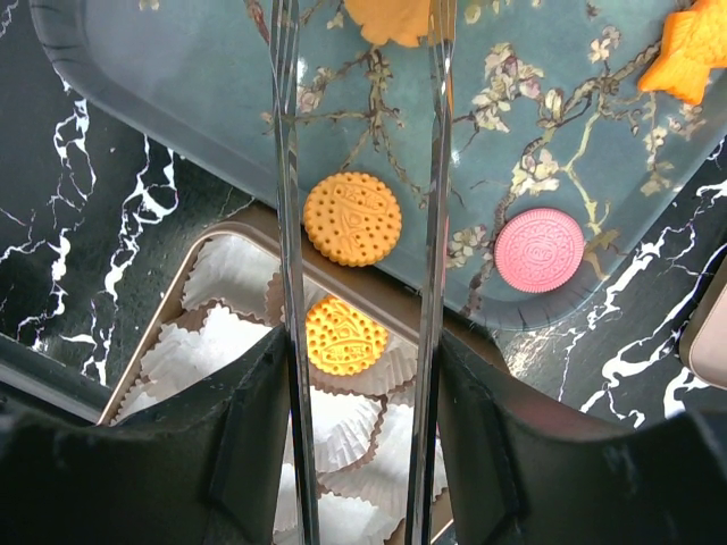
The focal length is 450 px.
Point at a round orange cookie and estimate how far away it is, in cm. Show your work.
Location: (352, 212)
Opposite edges: (352, 173), (352, 265)
Size in the image = 265 - 173 = 92 px
Physical size ≈ 4.6 cm
Depth = focal length × physical size / size in the image = 450 × 4.6 / 92 = 22.5 cm
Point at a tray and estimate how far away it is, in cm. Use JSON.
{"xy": [557, 130], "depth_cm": 21.4}
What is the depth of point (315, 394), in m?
0.25
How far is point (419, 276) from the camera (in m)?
0.24
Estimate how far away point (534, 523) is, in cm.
6.4
